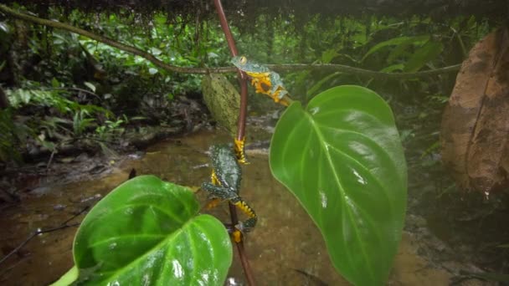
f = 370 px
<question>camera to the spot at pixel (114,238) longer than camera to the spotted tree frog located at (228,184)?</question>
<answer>Nope.</answer>
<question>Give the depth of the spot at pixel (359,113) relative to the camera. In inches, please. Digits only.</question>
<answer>11.8</answer>
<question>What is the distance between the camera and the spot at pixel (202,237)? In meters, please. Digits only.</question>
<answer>0.265</answer>
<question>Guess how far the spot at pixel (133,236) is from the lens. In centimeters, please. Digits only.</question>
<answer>25.3</answer>
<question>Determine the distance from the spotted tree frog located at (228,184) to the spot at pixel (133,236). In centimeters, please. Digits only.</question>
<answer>7.9</answer>
